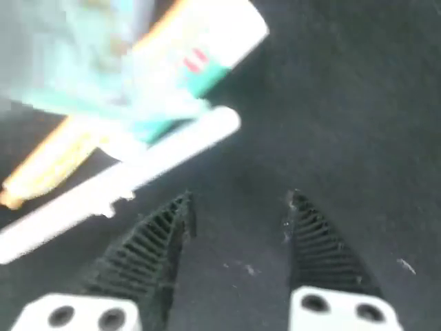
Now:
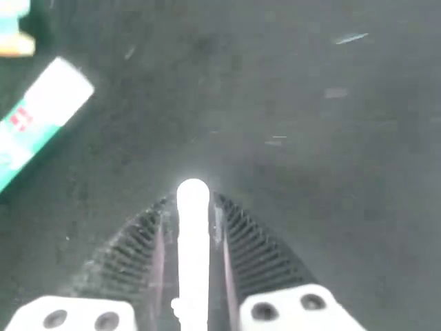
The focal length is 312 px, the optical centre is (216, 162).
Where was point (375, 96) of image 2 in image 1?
out of view
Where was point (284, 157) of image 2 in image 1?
out of view
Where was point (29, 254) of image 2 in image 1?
[209, 191]
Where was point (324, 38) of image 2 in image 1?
out of view
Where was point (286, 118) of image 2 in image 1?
out of view
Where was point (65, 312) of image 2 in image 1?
on the gripper
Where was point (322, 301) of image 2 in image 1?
on the gripper
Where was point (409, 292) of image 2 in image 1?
out of view
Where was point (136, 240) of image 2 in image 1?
on the gripper
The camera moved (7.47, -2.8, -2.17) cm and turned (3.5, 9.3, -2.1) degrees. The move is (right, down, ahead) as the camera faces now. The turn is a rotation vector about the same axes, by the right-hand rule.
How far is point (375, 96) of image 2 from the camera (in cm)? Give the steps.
In image 1: out of view, so can't triangulate
Depth by eye: about 17.4 cm
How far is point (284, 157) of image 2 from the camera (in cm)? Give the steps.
In image 1: out of view, so can't triangulate
Depth by eye: about 17.7 cm
